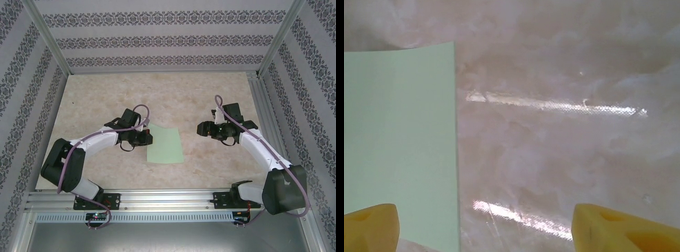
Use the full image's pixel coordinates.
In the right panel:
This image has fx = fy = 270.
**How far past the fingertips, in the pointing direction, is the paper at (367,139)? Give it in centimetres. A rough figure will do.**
19 centimetres.

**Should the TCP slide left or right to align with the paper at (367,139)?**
For the paper at (367,139), it's left.

